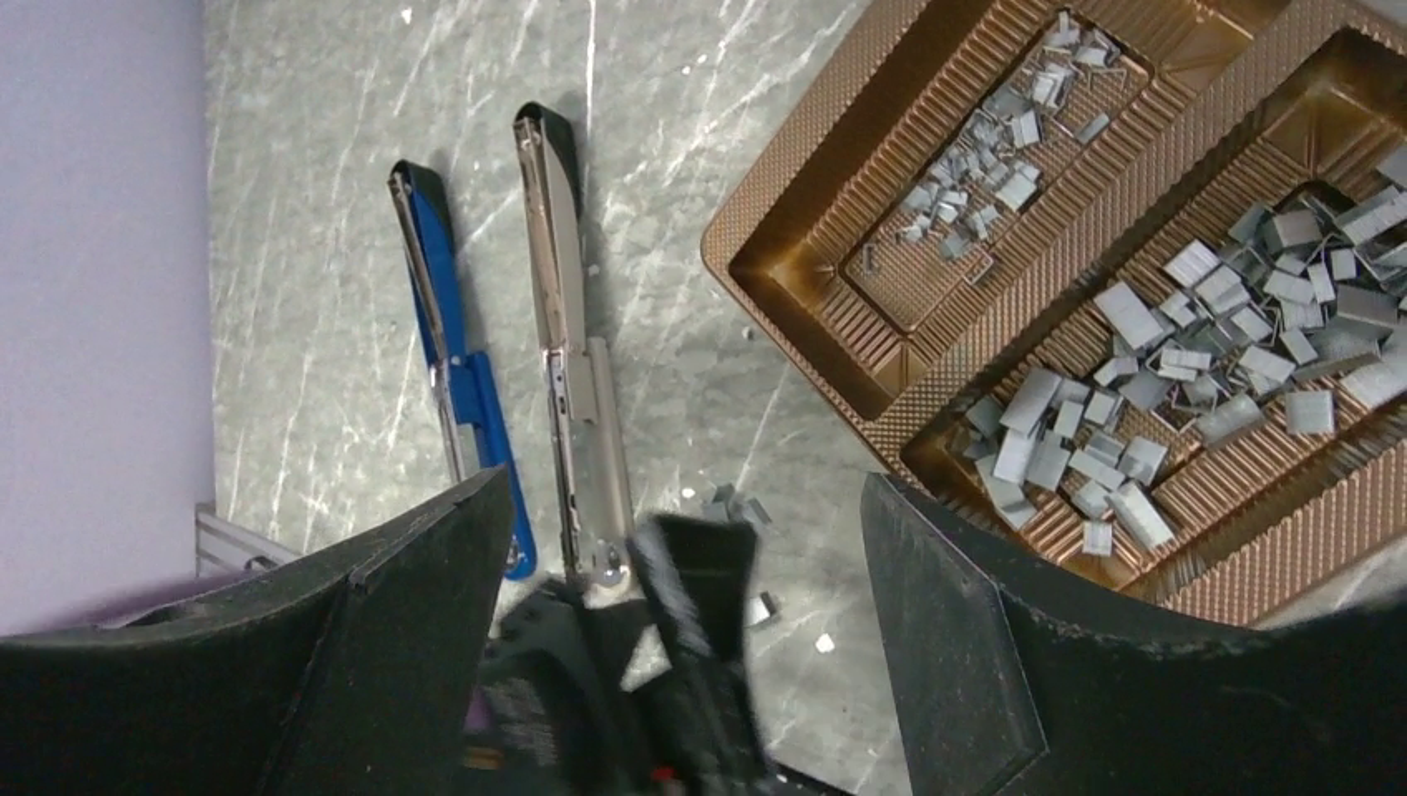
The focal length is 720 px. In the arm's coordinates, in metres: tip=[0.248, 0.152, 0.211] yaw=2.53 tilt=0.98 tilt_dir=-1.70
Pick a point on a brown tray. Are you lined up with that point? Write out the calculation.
Brown tray: pixel (1253, 106)
Going straight down, the gripper lands at: (938, 427)
Error right in the picture ≈ 0.097 m
Error up in the picture ≈ 0.102 m
Picture right, in the arm's axes = (cos(yaw), sin(yaw)) = (cos(2.53), sin(2.53)) = (-0.819, 0.574)
Picture up, in the arm's axes = (-sin(yaw), cos(yaw)) = (-0.574, -0.819)
Move = error right × picture right + error up × picture up = 0.097 × (-0.819, 0.574) + 0.102 × (-0.574, -0.819) = (-0.138, -0.028) m
Target = tip + move = (0.248, 0.152) + (-0.138, -0.028) = (0.110, 0.124) m
Distance to move = √((-0.138)² + (-0.028)²) = 0.141 m
Lined up (within 0.02 m)? 0.141 ≥ 0.02, so no
